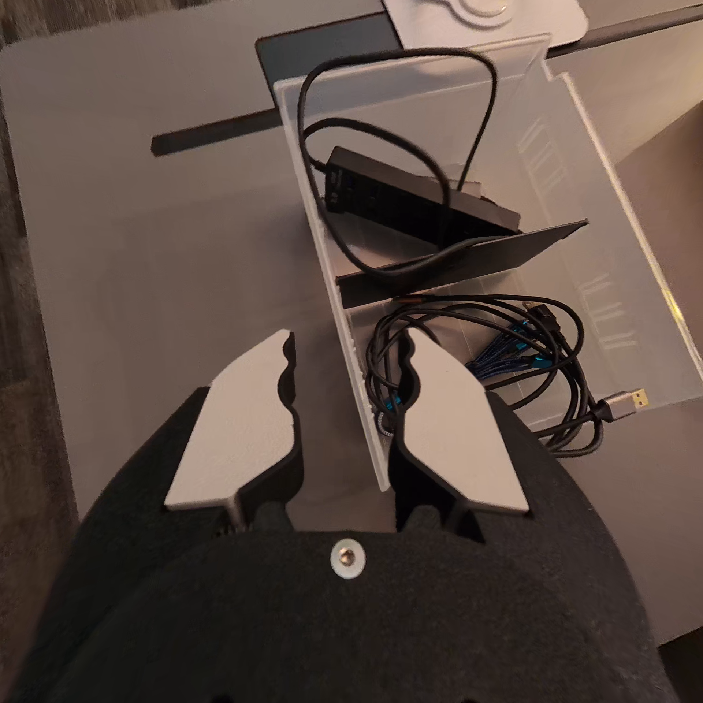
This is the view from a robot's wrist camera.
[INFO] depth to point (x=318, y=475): 10 in
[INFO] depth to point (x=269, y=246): 12 in
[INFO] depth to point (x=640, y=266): 8 in
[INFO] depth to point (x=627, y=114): 13 in
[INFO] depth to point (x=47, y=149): 12 in
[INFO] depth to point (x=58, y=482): 36 in
